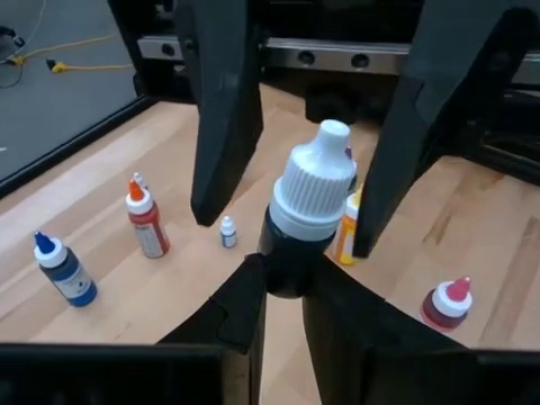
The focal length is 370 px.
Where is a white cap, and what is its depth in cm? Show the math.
Position in the image: (313, 185)
Edges: (298, 239), (330, 120)
Size in the image = sqrt((330 - 298)^2 + (239 - 120)^2) = 123 px
Real size: about 2.8 cm
Depth = focal length * real size / size in the image = 370 * 2.8 / 123 = 8.4 cm
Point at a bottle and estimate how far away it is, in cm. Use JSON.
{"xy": [60, 264], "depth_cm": 36.6}
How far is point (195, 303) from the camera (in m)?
0.417
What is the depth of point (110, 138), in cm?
63.4
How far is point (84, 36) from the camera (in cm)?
305.2
